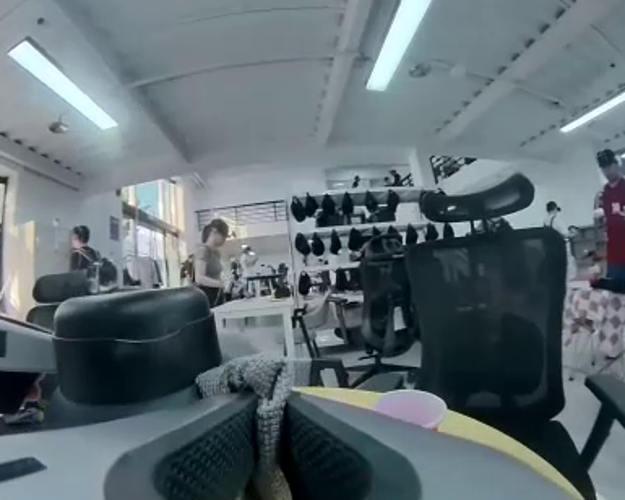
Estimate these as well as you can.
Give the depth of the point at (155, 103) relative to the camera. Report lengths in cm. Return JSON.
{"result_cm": 205}
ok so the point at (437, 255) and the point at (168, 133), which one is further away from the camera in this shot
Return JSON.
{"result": "point at (168, 133)"}
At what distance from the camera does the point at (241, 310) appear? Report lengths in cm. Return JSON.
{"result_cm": 158}
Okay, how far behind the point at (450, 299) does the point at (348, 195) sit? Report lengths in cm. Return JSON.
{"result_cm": 207}
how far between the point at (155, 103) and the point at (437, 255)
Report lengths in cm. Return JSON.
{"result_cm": 286}
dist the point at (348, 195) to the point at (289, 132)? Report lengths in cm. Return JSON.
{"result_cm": 128}
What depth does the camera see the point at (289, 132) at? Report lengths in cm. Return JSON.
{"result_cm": 321}
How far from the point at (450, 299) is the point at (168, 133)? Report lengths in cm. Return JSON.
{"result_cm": 312}
